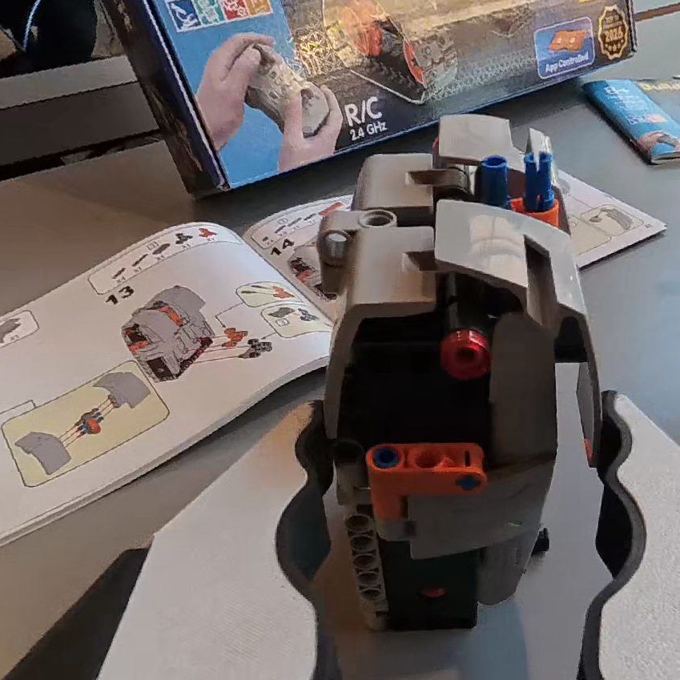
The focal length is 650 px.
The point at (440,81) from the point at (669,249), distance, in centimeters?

16.8cm.

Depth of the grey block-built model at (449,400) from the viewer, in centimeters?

12.0cm.

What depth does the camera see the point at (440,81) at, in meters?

0.404m.

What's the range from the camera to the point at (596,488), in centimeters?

20.5cm.

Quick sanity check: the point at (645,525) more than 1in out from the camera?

Yes.

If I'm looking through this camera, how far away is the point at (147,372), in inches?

10.8in.

